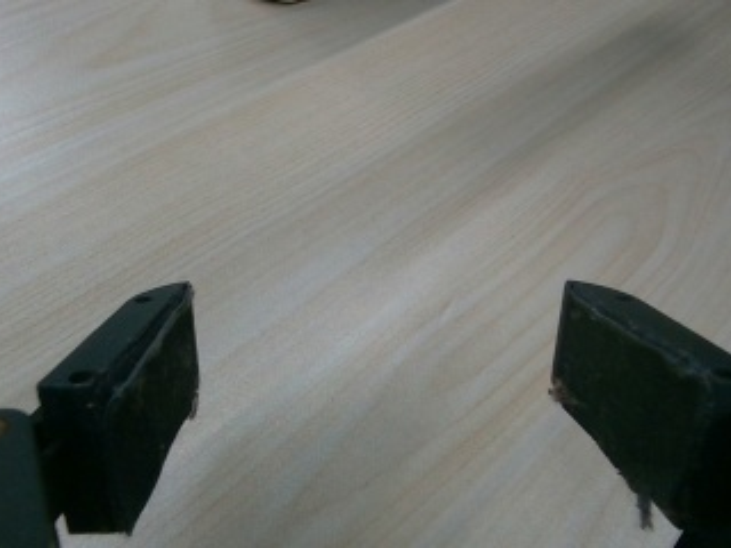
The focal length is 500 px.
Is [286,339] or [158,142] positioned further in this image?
[158,142]

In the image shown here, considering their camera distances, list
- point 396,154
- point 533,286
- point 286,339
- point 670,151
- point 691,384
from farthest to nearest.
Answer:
point 670,151, point 396,154, point 533,286, point 286,339, point 691,384

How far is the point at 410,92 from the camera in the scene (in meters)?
0.207

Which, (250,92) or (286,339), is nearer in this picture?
(286,339)

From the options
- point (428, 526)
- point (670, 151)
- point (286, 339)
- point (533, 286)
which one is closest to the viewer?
point (428, 526)

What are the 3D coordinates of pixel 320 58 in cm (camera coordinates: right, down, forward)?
(-1.9, -9.2, 21.1)

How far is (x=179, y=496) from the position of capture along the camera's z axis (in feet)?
0.373

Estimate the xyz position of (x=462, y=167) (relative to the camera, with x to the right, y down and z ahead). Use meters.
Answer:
(0.036, -0.040, 0.187)

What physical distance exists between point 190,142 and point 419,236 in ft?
0.288

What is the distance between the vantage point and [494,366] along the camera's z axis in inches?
5.69

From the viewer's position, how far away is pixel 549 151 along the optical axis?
0.198m

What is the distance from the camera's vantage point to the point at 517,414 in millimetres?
138

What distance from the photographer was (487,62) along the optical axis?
0.226 metres

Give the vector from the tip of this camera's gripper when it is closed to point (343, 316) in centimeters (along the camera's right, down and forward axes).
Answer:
(-1.0, 0.5, 3.2)

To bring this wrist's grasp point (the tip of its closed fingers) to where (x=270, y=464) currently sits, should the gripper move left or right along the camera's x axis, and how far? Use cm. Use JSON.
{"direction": "left", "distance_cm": 2.7}

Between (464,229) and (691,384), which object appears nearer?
(691,384)

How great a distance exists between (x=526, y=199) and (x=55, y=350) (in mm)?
158

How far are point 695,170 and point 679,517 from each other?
17.8cm

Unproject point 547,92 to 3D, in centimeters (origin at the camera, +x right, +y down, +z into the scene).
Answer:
(7.9, -7.9, 22.0)

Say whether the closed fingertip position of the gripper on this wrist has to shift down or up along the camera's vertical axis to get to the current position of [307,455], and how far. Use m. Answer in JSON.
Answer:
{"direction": "down", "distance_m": 0.038}

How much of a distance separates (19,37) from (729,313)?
0.926 feet

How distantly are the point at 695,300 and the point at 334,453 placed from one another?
13.0 centimetres

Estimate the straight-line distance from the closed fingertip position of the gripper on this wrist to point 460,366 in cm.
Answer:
4.2

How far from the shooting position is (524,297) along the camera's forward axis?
0.523 ft

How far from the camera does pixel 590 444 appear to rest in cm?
13.6

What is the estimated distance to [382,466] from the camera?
0.125m

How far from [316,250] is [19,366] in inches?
3.46
